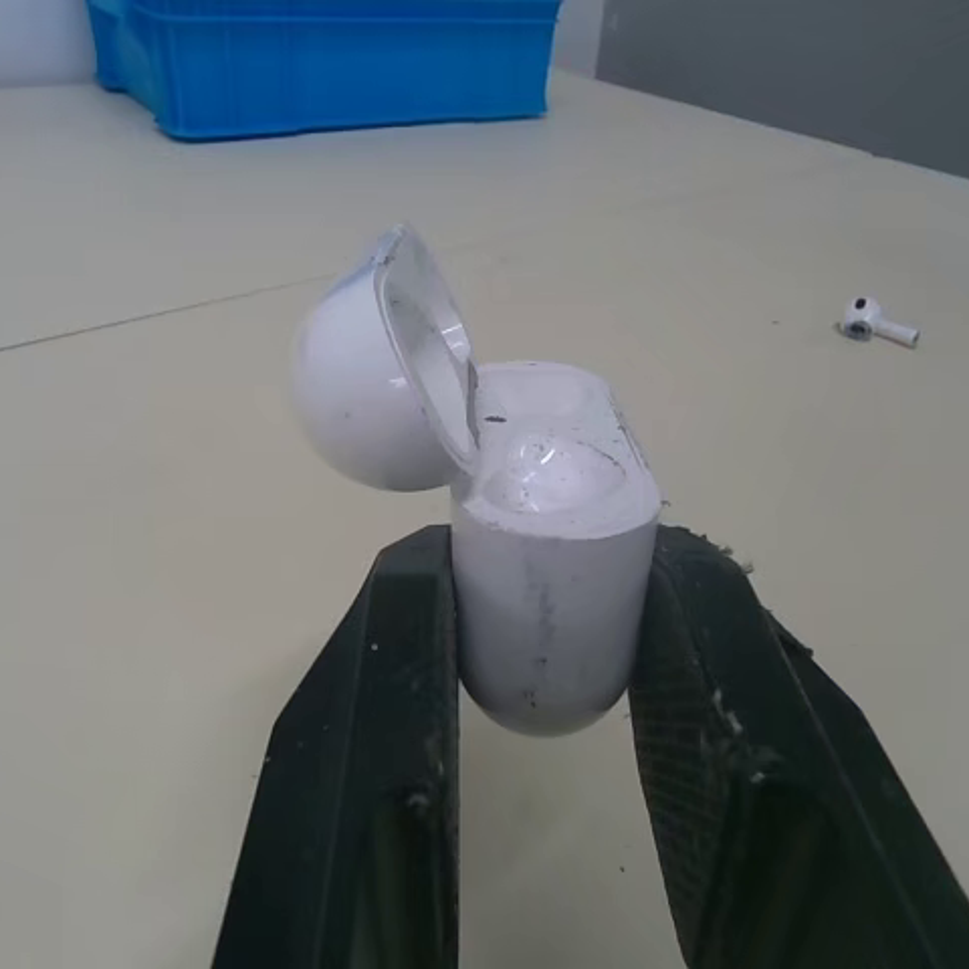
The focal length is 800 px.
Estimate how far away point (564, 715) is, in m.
0.08
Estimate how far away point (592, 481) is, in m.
0.08
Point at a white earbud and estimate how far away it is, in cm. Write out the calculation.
Location: (863, 321)
Edges: (843, 312), (918, 337)
Span in the image = √((918 - 843)² + (337 - 312)²) = 79 px
Physical span ≈ 3.2 cm
Depth = focal length × physical span / span in the image = 800 × 3.2 / 79 = 32.4 cm
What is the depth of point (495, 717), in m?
0.08
